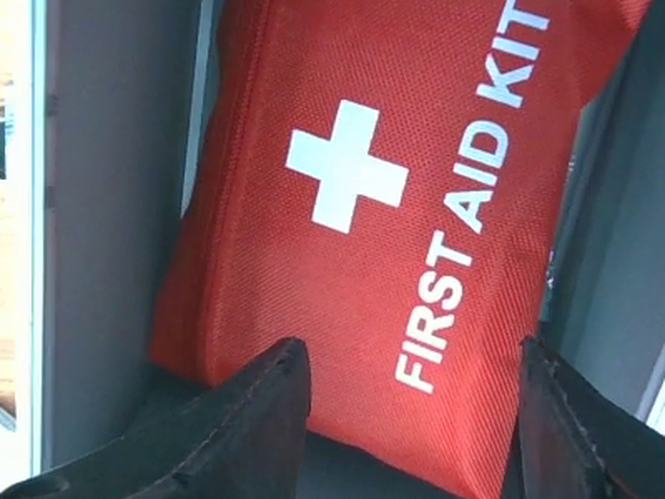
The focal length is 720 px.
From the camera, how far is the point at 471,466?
222 mm
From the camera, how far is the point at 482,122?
188 mm
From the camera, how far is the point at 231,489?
94 mm
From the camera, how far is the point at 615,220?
223 mm
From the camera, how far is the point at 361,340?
219 mm
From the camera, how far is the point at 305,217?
214 mm
